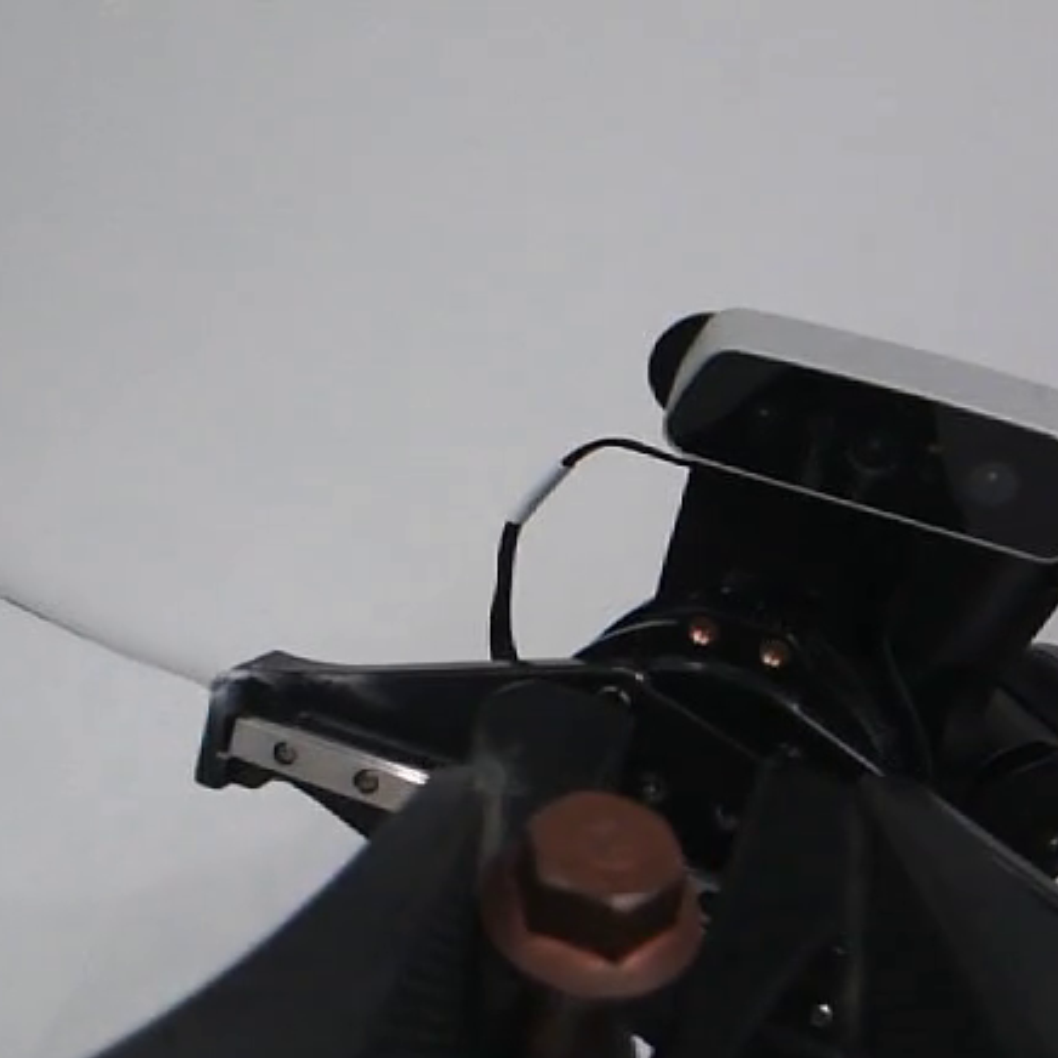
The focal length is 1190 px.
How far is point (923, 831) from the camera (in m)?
0.10
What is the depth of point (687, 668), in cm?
19.8
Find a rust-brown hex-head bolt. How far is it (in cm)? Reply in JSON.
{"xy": [590, 911], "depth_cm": 10.5}
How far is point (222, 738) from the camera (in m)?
0.20
